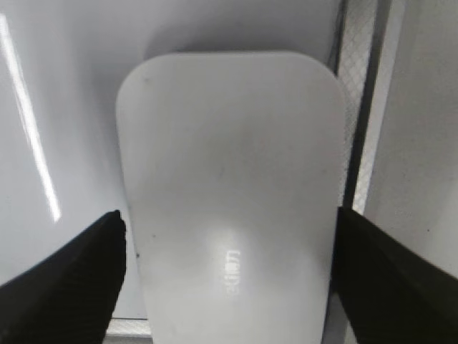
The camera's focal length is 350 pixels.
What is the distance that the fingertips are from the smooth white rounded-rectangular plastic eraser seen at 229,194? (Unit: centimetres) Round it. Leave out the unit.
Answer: 2
